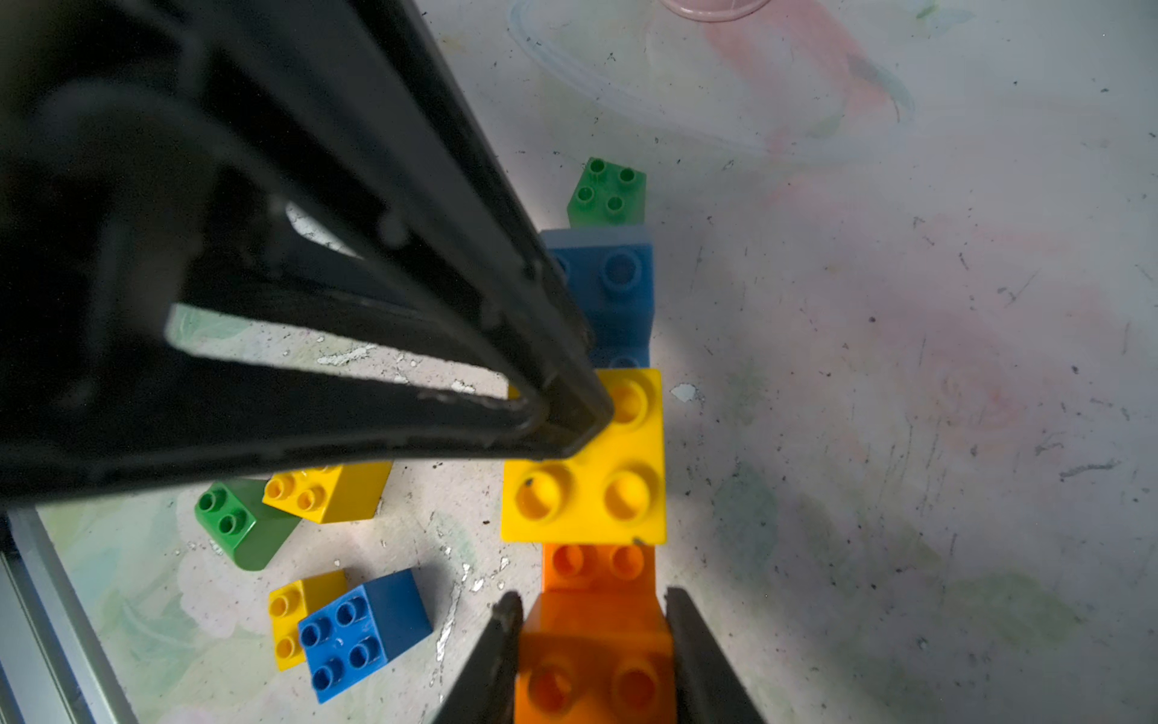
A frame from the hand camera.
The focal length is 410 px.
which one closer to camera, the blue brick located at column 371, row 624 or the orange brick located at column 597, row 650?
the orange brick

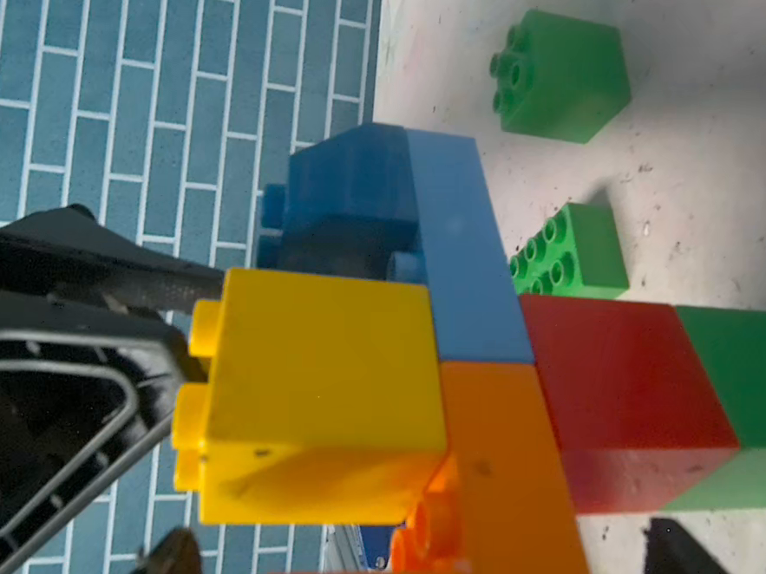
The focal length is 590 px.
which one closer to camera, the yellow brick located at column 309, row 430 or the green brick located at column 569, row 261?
the yellow brick

